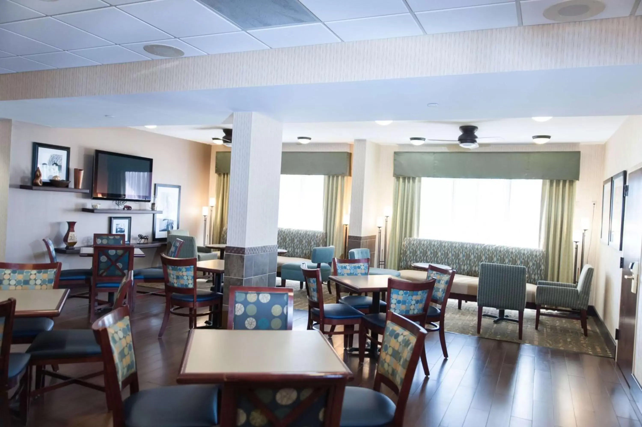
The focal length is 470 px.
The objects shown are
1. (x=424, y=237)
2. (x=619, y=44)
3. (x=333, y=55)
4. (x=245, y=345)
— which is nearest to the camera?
(x=245, y=345)

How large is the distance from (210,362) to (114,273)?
3961 mm

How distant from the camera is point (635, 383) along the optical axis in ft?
13.2

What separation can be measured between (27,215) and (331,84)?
5556mm

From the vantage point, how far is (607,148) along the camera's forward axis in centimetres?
715

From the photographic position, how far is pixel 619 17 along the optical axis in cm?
294

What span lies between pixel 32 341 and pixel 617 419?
437cm

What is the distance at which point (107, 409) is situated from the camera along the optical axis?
3.28 m

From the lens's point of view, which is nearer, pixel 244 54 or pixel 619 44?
pixel 619 44

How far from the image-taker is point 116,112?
567cm

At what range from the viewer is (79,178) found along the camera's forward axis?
24.7ft

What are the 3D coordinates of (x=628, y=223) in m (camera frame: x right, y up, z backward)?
(3.13, -0.10, -4.74)

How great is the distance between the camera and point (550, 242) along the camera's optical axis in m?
7.80

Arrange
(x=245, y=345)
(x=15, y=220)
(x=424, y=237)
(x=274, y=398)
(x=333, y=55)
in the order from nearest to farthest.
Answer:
(x=274, y=398) → (x=245, y=345) → (x=333, y=55) → (x=15, y=220) → (x=424, y=237)

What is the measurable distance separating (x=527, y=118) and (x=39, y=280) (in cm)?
560

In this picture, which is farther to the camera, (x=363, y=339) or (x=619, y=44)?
(x=363, y=339)

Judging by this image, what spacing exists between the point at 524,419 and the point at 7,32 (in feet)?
16.7

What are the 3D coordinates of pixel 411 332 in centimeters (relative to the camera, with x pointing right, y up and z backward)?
(44, -58, -228)

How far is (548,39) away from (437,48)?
72cm

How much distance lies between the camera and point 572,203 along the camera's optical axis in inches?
303

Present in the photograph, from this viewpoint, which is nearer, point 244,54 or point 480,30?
point 480,30

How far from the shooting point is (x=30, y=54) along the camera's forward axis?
175 inches

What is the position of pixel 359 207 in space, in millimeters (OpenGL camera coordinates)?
(696, 110, -8406)
